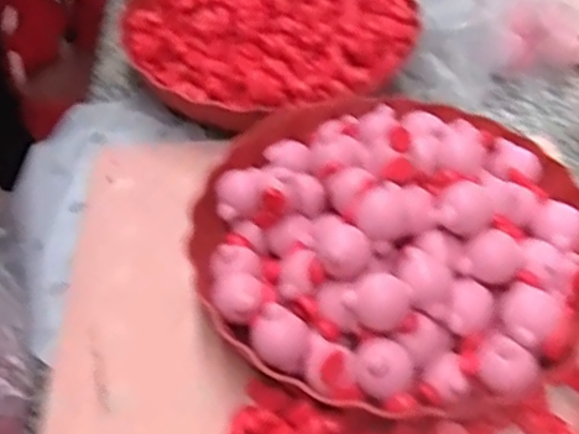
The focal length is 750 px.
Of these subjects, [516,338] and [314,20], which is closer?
[516,338]

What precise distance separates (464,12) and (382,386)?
396mm

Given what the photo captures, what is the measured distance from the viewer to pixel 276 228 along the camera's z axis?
1.507 feet

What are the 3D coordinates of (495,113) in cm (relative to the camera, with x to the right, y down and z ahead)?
(16.3, -8.3, 60.0)

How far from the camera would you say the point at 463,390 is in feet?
1.307

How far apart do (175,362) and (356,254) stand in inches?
5.02

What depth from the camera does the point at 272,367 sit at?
0.393 m

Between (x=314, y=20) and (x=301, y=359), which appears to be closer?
(x=301, y=359)

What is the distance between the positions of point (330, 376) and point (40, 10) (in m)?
1.613

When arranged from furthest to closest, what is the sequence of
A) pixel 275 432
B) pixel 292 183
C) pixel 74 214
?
pixel 74 214
pixel 292 183
pixel 275 432

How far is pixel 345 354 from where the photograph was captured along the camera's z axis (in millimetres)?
386

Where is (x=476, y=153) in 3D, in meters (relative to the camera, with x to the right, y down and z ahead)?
(0.112, -0.038, 0.453)

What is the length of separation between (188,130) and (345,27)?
0.143 m

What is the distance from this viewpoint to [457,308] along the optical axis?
0.413 m

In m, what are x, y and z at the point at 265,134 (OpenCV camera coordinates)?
(-0.016, -0.056, 0.507)

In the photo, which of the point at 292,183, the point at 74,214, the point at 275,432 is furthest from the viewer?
the point at 74,214

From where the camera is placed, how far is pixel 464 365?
15.66 inches

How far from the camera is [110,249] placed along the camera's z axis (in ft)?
1.600

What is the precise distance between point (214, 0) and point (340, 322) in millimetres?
295

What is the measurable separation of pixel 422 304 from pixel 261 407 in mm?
101

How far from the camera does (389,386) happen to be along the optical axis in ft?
1.219

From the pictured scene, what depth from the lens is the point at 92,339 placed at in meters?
0.458

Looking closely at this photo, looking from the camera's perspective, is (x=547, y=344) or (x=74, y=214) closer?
(x=547, y=344)
